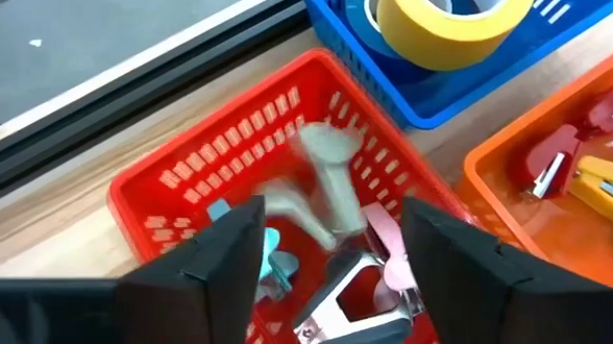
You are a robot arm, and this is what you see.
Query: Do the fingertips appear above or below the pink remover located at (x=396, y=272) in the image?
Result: above
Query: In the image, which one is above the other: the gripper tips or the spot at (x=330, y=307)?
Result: the gripper tips
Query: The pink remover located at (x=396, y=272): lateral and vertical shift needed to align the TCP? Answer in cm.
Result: right by 2.8; down by 3.6
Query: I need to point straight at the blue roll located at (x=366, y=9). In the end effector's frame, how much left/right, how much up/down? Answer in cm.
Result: right by 2.1; up by 6.8
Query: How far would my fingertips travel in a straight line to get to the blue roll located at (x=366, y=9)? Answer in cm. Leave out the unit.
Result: 11.1
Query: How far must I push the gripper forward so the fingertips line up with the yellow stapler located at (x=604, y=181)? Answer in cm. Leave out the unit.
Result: 6.2
